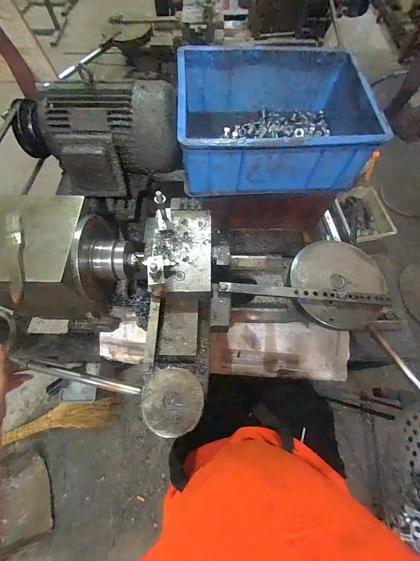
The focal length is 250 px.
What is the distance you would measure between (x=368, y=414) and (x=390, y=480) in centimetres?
11.8

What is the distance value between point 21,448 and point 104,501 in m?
0.44

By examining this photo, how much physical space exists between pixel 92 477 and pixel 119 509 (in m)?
0.17

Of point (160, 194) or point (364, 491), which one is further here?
point (364, 491)

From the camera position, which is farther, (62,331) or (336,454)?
(62,331)

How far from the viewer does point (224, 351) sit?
0.60 meters

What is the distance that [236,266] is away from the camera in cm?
55.9

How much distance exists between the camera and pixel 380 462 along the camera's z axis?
53.5cm

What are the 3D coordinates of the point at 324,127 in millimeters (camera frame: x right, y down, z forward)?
(293, -391, 653)

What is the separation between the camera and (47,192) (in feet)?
2.53

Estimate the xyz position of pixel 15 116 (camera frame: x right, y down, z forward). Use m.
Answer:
(-0.445, -0.375, 0.581)

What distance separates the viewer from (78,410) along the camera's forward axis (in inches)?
45.49

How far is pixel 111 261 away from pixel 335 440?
61.3 centimetres

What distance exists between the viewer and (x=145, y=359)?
430 millimetres

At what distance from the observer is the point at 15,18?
575 mm

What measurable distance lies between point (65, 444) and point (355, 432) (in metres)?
1.21

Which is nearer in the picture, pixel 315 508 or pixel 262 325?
pixel 315 508

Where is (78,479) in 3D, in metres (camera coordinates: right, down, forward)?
(-0.578, 0.871, 1.115)

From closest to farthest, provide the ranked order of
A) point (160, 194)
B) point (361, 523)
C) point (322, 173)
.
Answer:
1. point (361, 523)
2. point (160, 194)
3. point (322, 173)

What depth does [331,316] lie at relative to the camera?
19.38 inches

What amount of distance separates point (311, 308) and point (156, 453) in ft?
3.48

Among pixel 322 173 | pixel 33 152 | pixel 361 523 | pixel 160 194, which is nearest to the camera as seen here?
pixel 361 523

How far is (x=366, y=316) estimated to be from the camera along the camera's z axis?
499 millimetres
